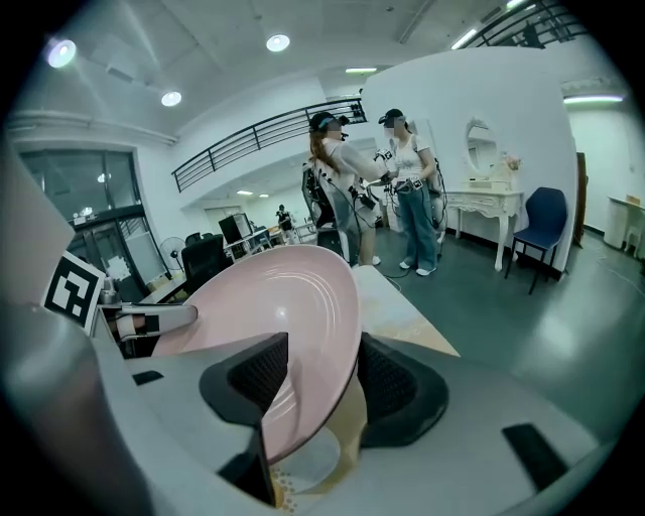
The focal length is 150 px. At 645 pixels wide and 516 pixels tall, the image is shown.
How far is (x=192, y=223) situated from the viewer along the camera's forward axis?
4.17 meters

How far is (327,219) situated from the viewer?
103.9 centimetres

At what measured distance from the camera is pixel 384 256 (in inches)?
82.47

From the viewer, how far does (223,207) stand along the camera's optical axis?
5.12 meters

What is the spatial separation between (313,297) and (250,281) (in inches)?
3.59

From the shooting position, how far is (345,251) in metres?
0.95

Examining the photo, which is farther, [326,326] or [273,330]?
[273,330]

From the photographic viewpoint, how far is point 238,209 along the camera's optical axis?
5.29 m

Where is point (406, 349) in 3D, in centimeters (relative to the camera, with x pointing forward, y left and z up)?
(6.4, -4.1, -4.4)

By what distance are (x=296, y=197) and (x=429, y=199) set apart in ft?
16.26

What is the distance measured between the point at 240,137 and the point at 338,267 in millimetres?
5163

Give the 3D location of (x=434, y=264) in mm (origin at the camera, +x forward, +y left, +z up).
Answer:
(1389, -1161, -42)

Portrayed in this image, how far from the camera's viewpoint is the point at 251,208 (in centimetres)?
532.8

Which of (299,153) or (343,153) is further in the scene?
(299,153)

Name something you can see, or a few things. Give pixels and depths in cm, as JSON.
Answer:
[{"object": "pink plate", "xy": [272, 301], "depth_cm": 15.8}]

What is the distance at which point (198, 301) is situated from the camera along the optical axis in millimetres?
156

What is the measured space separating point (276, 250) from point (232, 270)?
0.224 ft

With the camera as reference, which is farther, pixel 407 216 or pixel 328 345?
pixel 407 216
